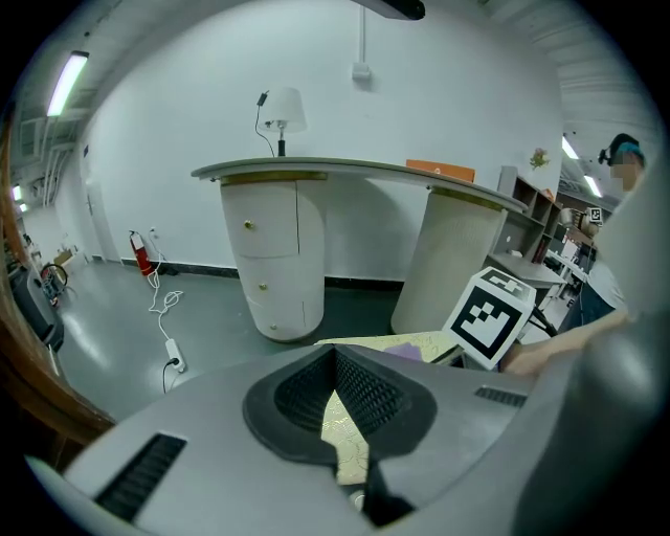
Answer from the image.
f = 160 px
Find the depth of point (202, 280). I need it in cm. -> about 108.2 centimeters
Find the depth of point (386, 287). I need it in cm. -> about 111.2 centimeters
Find the depth of point (388, 265). I need it in cm. -> about 103.4 centimeters
Find the depth of point (350, 253). I need it in cm. -> about 100.7 centimeters
Find the depth of point (324, 237). I need it in cm. -> about 60.8 centimeters
